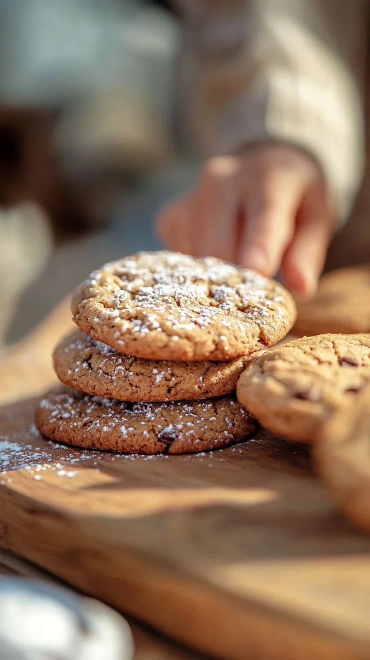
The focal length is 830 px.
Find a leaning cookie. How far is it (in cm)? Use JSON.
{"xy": [182, 308], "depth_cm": 30.9}
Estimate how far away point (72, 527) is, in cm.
25.5
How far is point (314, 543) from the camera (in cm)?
24.0
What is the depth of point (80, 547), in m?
0.25
